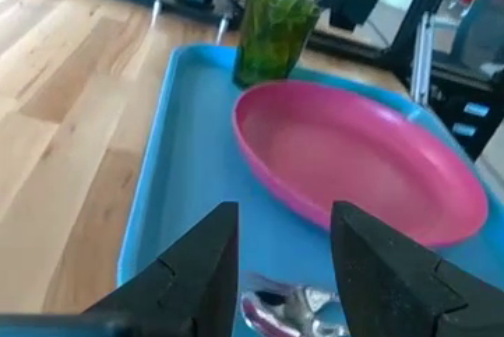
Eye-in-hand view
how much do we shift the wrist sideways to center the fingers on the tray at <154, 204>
Roughly 7.9 centimeters to the left for the tray at <154, 204>.
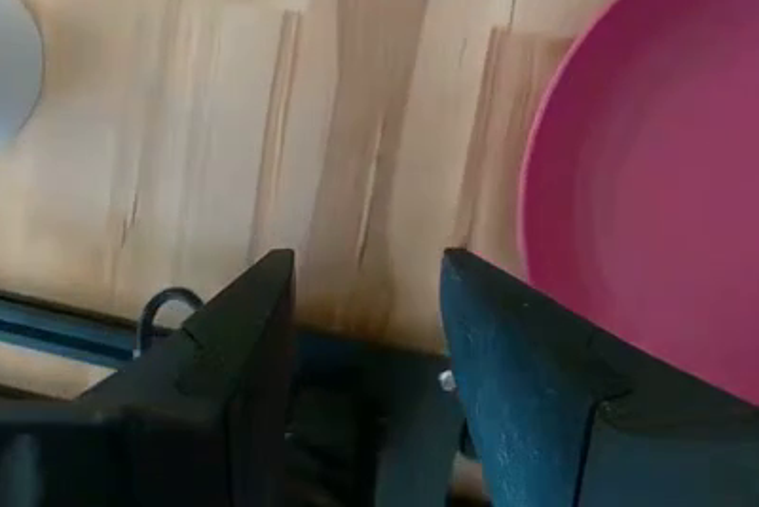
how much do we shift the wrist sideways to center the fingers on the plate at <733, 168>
Roughly 17.7 centimeters to the right for the plate at <733, 168>.
